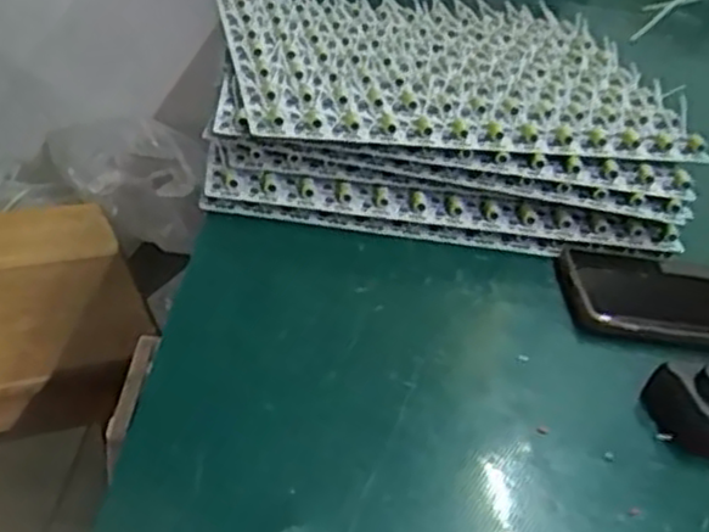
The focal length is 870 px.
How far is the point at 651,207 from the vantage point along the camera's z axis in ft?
1.769

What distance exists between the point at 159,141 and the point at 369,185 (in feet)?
3.256

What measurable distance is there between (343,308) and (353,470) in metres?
0.120

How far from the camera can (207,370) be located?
1.318 ft

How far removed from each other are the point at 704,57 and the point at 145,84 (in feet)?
2.921

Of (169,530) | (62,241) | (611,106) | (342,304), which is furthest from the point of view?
(62,241)

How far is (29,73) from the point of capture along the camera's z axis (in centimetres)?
156.5

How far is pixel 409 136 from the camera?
0.528 m

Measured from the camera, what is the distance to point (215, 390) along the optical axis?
1.283ft

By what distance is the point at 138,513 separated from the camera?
1.027 feet

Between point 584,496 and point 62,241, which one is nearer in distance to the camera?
point 584,496

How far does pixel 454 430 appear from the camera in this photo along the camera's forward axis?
1.275 feet

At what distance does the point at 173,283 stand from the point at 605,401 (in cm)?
98.9

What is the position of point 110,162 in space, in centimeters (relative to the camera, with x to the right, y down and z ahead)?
(-43.0, -18.2, 150.7)

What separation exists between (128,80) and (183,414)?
126.2 centimetres

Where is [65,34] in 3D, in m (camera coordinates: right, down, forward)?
(-0.511, -0.407, 1.522)

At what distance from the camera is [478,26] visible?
70.5 cm

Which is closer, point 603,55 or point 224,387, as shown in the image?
point 224,387

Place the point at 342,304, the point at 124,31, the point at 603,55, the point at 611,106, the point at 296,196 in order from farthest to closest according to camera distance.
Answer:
the point at 124,31 → the point at 603,55 → the point at 611,106 → the point at 296,196 → the point at 342,304

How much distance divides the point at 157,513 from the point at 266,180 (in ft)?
0.824

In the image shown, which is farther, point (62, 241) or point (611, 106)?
point (62, 241)

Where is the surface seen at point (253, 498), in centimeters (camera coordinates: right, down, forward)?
(-4.0, 9.2, 33.6)

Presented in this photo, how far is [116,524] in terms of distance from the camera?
0.305 m
